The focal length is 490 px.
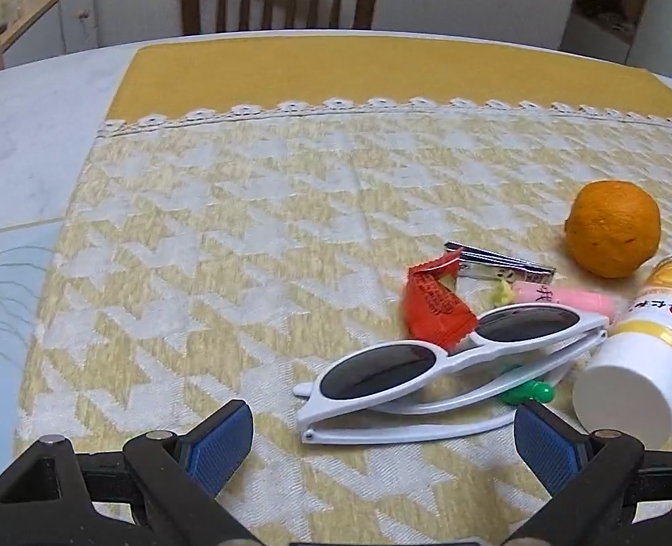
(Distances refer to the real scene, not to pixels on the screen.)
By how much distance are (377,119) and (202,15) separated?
2.955 ft

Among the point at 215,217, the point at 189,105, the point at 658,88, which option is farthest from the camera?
the point at 658,88

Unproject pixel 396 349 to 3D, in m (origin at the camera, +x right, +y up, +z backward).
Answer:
(0.023, -0.029, -0.184)

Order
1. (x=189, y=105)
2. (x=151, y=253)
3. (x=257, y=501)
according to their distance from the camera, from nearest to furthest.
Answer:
1. (x=257, y=501)
2. (x=151, y=253)
3. (x=189, y=105)

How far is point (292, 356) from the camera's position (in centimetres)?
19.9

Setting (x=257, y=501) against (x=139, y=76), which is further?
(x=139, y=76)

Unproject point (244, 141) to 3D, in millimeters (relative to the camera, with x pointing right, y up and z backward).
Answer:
(-62, 87, -317)

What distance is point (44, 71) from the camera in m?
0.423

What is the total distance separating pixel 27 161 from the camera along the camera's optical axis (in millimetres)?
301

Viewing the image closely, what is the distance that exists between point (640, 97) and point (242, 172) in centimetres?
48.1

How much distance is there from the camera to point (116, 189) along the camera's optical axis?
274 mm

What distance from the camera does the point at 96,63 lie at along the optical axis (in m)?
0.430

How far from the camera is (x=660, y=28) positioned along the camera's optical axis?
1.945m

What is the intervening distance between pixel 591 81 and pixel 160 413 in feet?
1.811

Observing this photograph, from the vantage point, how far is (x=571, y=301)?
0.691 feet

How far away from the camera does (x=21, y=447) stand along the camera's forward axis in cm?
15.7

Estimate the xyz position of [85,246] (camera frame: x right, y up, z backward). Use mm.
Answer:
(-134, 15, -237)

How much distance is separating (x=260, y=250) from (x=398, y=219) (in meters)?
0.077

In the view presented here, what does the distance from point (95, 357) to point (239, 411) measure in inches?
3.79

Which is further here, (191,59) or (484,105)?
(191,59)

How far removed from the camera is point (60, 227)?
0.250 m

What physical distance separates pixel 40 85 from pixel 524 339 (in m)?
0.477
